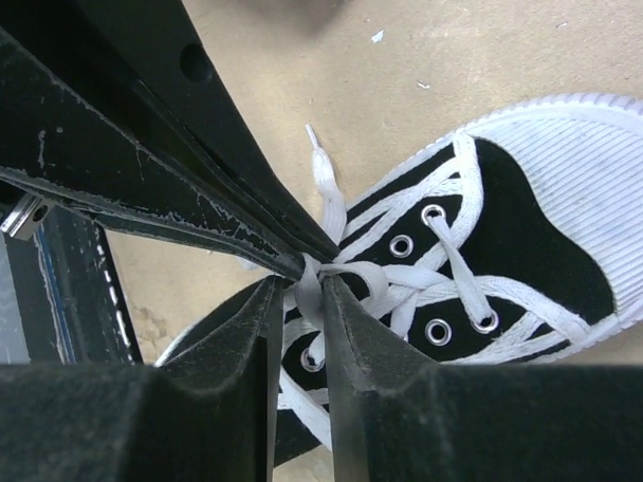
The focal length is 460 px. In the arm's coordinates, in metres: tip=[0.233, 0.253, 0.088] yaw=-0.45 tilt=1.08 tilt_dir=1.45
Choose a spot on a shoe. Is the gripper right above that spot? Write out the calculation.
Shoe: pixel (539, 230)
Going straight down, the gripper lands at: (301, 282)
Gap right in the image ≈ 0.068 m
Gap up in the image ≈ 0.016 m
Image right, in the arm's axes = (cos(yaw), sin(yaw)) = (cos(-0.45), sin(-0.45)) = (0.900, -0.435)
Image up, in the arm's axes = (-sin(yaw), cos(yaw)) = (0.435, 0.900)
Move = gap right * image right + gap up * image up = 0.068 * (0.900, -0.435) + 0.016 * (0.435, 0.900) = (0.068, -0.015) m
Target = tip + move = (0.233, 0.253) + (0.068, -0.015) = (0.301, 0.238) m
Distance to move = sqrt(0.068^2 + (-0.015)^2) = 0.070 m
Lined up (within 0.02 m)? 0.070 >= 0.02, so no
